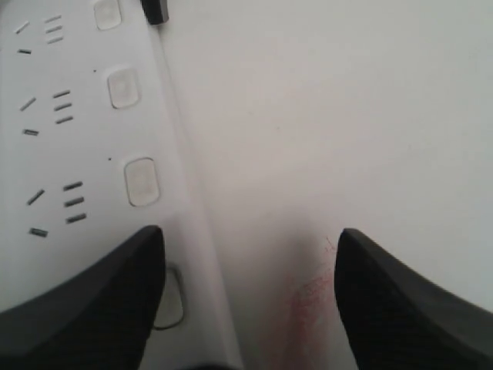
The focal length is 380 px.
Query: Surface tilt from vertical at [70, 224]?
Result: 90 degrees
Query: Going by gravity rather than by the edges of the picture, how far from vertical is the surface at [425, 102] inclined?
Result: 90 degrees
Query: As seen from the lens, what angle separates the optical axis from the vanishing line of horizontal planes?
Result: 72 degrees
